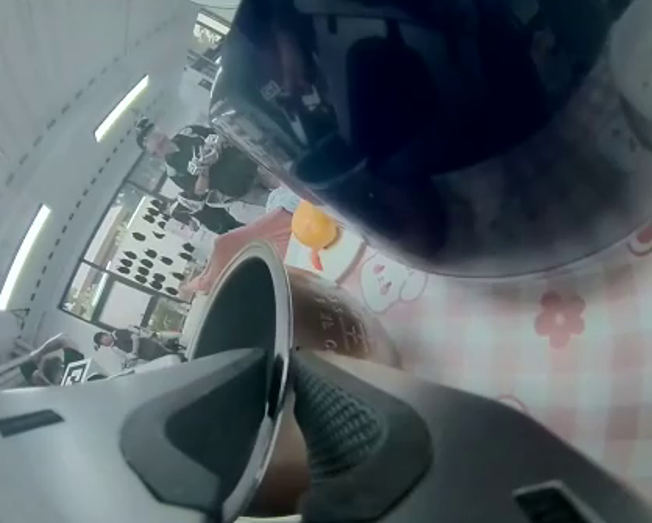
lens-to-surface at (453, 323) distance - 0.20 metres
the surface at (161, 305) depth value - 3.44 metres
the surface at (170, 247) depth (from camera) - 3.66 metres
